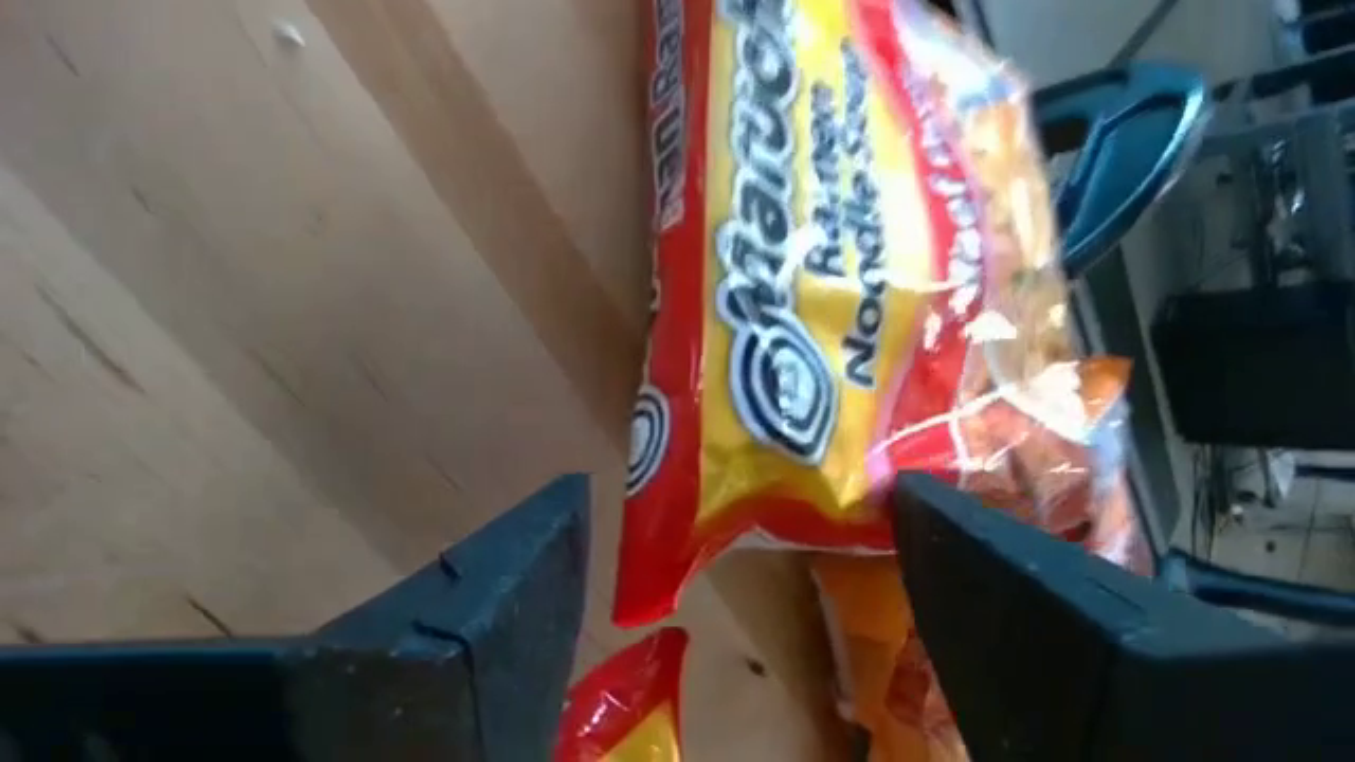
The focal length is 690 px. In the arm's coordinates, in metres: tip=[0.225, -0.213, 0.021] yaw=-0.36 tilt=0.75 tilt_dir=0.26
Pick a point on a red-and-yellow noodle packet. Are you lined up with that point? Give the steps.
Red-and-yellow noodle packet: at (850, 337)
Spot straight below the gripper: (758, 499)
Gap right in the picture ≈ 0.013 m
Gap up in the picture ≈ 0.026 m
Picture right, in the arm's axes = (cos(yaw), sin(yaw)) = (cos(-0.36), sin(-0.36)) = (0.936, -0.352)
Picture up, in the arm's axes = (-sin(yaw), cos(yaw)) = (0.352, 0.936)
Move = gap right · picture right + gap up · picture up = 0.013 · (0.936, -0.352) + 0.026 · (0.352, 0.936) = (0.021, 0.020) m
Target = tip + move = (0.225, -0.213) + (0.021, 0.020) = (0.246, -0.193) m
Length of the move = √(0.021² + 0.020²) = 0.029 m
Lined up (within 0.02 m)? 0.029 ≥ 0.02, so no
